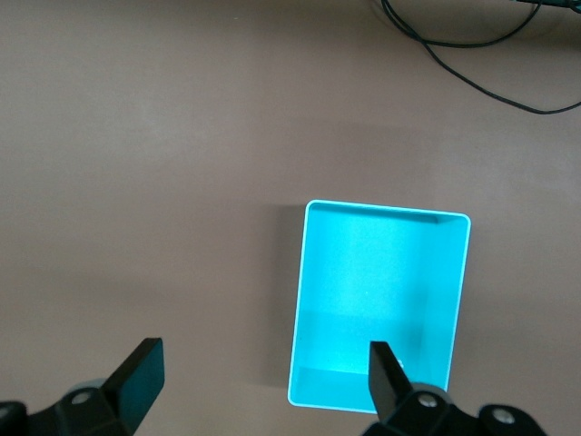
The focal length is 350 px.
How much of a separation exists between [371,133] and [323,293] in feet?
0.94

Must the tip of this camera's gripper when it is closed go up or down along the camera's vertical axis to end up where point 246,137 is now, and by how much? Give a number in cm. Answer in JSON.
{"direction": "up", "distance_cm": 20.0}

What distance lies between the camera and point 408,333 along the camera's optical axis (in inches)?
24.51

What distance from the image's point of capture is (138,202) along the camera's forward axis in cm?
61.9

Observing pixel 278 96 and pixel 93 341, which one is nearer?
pixel 278 96

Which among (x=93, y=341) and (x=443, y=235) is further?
(x=93, y=341)

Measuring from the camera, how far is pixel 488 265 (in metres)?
0.61

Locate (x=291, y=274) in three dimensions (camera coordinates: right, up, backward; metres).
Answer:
(-0.001, -0.098, -0.621)

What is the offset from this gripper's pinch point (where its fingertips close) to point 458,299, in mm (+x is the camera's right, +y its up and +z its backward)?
(263, -61, -366)

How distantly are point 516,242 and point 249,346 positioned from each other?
50.4 cm

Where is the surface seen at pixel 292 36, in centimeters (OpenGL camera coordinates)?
(0.0, 30.5, -58.4)

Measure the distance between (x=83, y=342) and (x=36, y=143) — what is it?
371mm

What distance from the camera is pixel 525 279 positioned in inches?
23.94

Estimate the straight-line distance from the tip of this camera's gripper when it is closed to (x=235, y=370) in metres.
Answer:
0.53

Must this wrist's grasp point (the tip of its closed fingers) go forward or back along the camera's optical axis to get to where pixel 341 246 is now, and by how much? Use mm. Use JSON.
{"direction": "forward", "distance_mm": 448}

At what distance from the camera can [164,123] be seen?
0.60 meters

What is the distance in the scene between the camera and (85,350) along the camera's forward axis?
0.65m

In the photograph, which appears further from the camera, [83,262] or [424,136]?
[83,262]

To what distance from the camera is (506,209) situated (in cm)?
59.8

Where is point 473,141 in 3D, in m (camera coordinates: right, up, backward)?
(0.305, 0.132, -0.590)

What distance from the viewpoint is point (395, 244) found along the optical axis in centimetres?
60.9

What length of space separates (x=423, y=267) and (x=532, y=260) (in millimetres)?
189

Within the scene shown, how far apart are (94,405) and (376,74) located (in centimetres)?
60.1

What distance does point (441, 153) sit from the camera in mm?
594

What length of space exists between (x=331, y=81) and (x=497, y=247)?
0.40m
